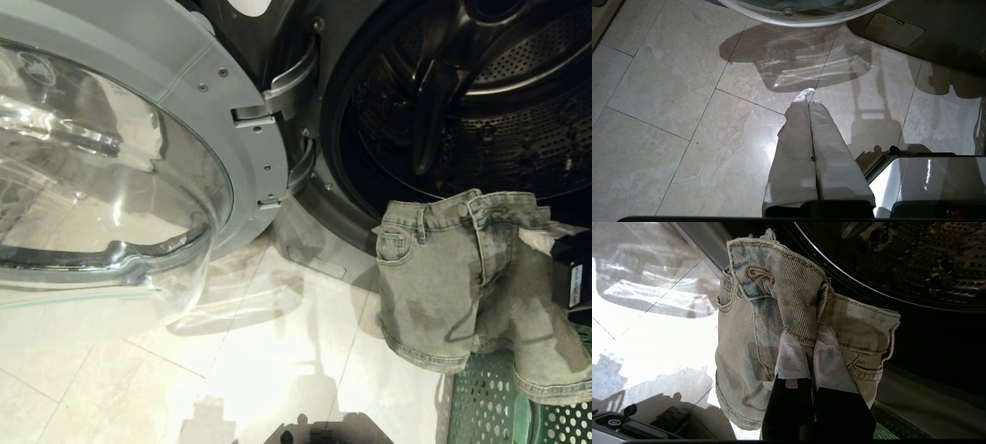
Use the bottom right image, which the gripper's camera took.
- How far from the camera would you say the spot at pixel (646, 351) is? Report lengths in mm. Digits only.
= 645
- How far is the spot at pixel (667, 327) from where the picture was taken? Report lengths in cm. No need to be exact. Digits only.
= 66
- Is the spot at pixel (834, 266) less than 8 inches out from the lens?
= no
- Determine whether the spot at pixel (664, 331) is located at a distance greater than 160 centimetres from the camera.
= no
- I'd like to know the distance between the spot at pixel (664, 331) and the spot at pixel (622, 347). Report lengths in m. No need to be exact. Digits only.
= 0.14
